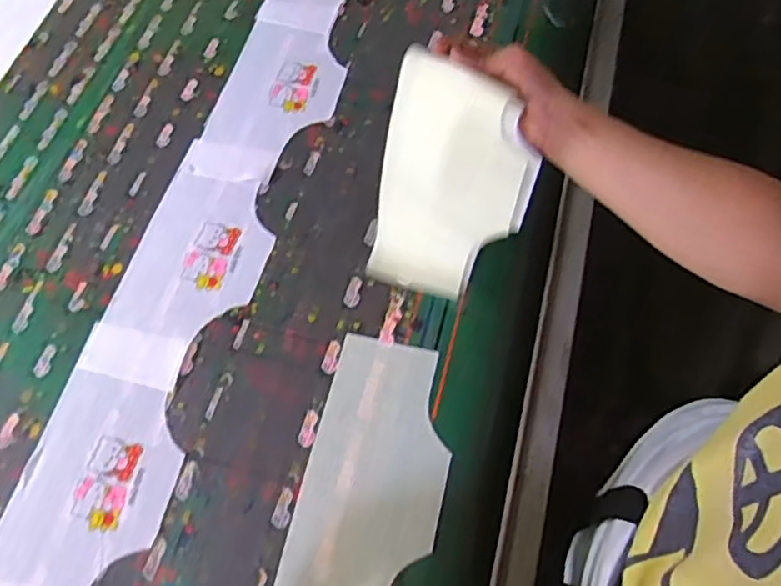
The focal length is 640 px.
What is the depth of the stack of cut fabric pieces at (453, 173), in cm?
61.0
